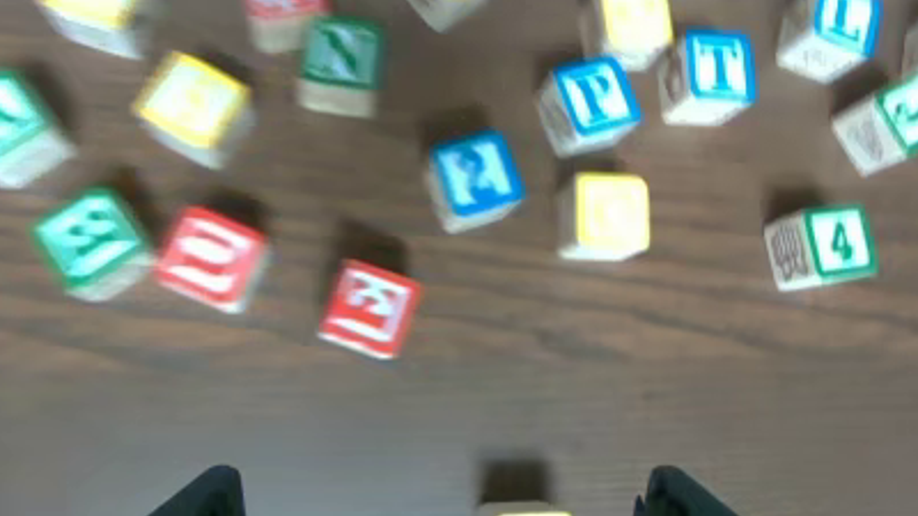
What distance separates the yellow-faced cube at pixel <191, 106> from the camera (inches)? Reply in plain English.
In this image, the depth of the yellow-faced cube at pixel <191, 106> is roughly 11.3in.

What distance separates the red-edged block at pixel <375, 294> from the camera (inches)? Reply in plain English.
In this image, the depth of the red-edged block at pixel <375, 294> is roughly 11.1in.

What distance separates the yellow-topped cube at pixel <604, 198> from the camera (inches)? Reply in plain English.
In this image, the depth of the yellow-topped cube at pixel <604, 198> is roughly 11.9in.

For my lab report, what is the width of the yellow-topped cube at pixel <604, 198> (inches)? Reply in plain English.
Edge to edge, the yellow-topped cube at pixel <604, 198> spans 1.3in.

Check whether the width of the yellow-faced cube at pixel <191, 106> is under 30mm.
No

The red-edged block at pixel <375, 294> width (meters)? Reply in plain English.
The red-edged block at pixel <375, 294> measures 0.031m across.

